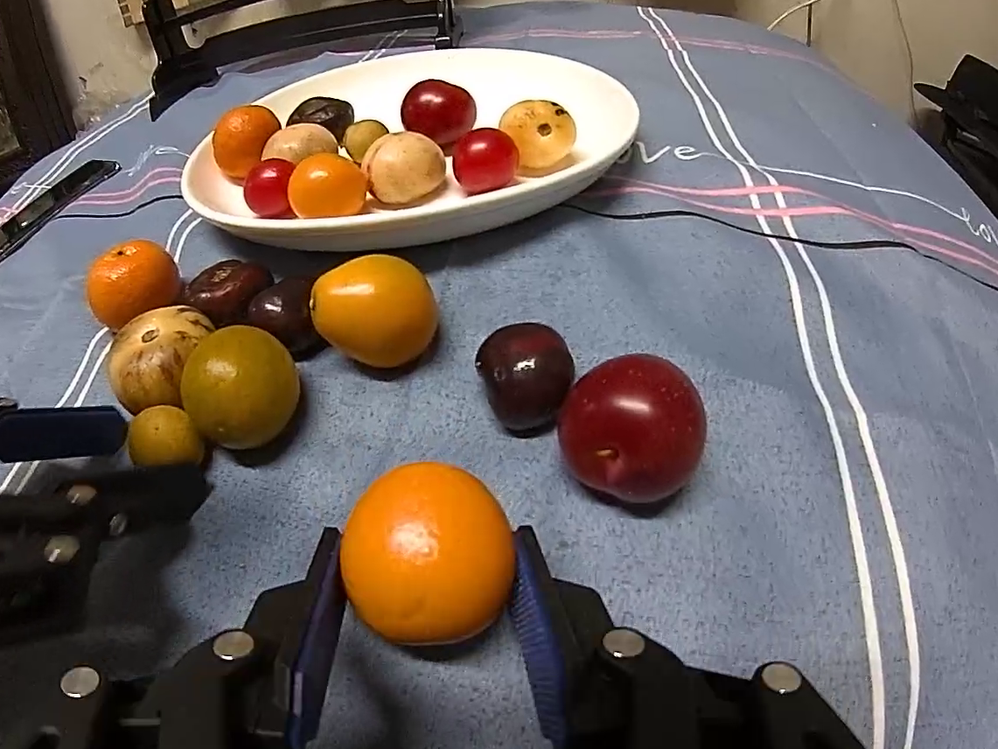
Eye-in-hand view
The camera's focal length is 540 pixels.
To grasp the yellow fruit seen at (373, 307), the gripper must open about 37 millimeters.
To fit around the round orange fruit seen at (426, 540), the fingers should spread 34 millimeters.
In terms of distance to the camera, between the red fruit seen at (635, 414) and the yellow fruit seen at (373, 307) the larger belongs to the yellow fruit.
